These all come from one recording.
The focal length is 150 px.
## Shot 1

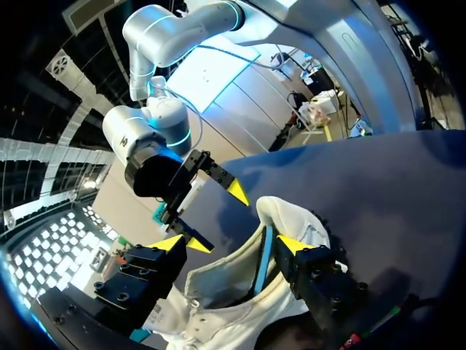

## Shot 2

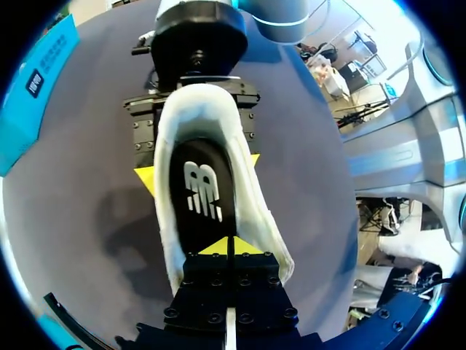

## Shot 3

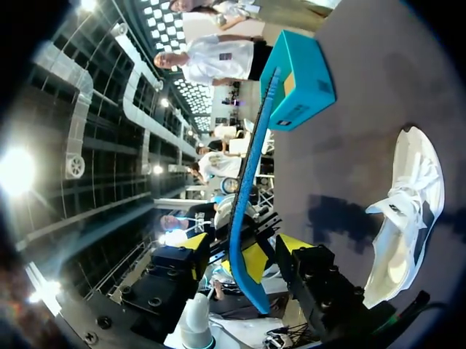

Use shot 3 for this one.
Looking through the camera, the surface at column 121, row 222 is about 13 ft away.
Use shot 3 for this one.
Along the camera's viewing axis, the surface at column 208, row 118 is 25 ft out.
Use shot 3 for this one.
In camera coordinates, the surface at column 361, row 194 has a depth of 1 ft.
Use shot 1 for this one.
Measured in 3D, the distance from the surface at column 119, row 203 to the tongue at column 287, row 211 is 9 ft.
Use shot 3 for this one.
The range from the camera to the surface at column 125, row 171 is 14 ft.
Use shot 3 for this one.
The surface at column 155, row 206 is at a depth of 20 ft.
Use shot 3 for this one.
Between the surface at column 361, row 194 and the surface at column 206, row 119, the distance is 27 ft.
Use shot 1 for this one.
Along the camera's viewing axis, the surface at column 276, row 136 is 8 ft out.
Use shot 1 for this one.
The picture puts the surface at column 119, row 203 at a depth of 6 ft.
